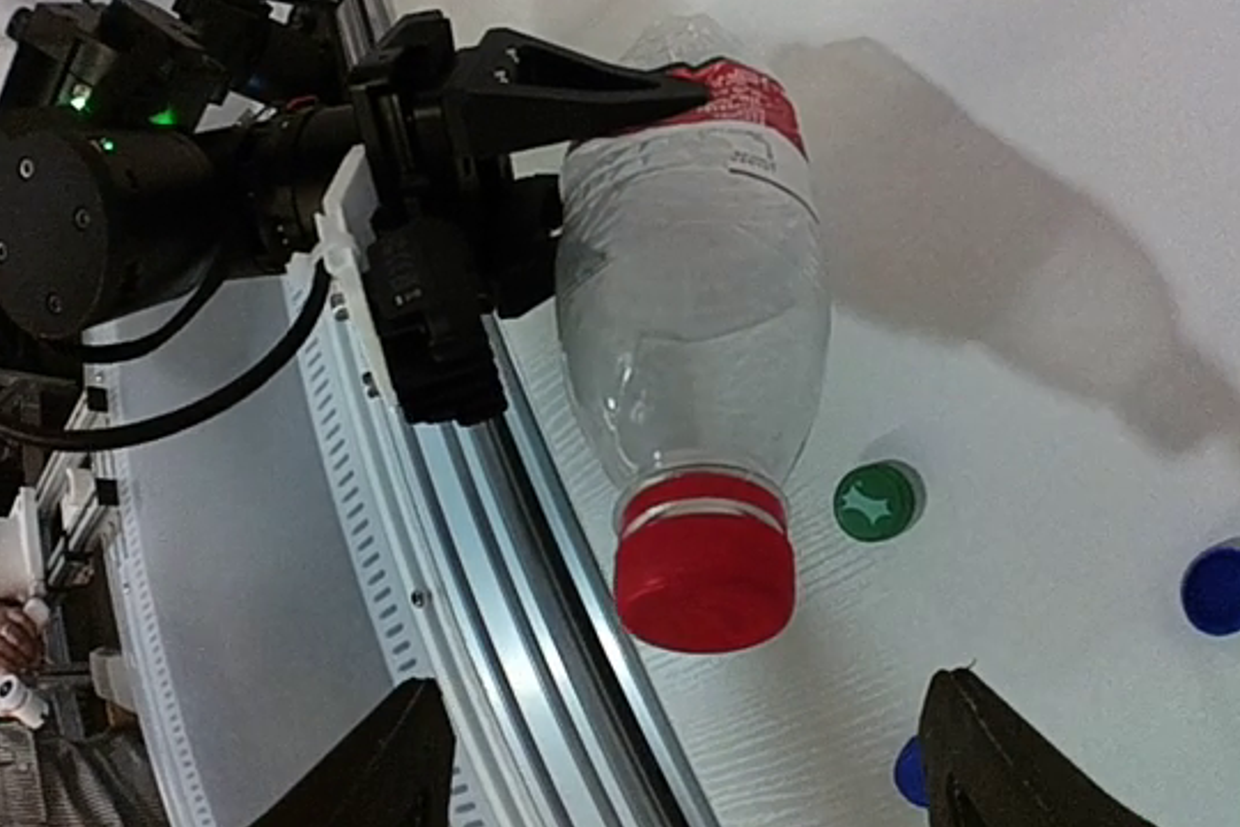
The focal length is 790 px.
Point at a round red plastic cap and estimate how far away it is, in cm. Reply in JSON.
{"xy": [706, 580], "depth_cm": 12.1}
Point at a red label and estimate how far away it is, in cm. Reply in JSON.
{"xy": [742, 93], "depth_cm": 22.0}
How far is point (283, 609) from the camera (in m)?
0.470
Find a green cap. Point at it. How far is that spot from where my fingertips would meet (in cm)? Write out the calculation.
Where the fingertips would meet: at (686, 723), depth ~ 9.3 cm
Green cap: at (880, 499), depth ~ 27.8 cm
Ahead = object depth - fingertip depth = 27.8 - 9.3 = 18.5 cm
Right of the fingertips ~ 7.4 cm
Down from the fingertips ~ 1.4 cm
Total distance = sqrt(ahead**2 + right**2 + down**2) = sqrt(18.5**2 + 7.4**2 + 1.4**2) = 20.0 cm
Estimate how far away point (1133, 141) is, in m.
0.260
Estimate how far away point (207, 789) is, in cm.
50.8
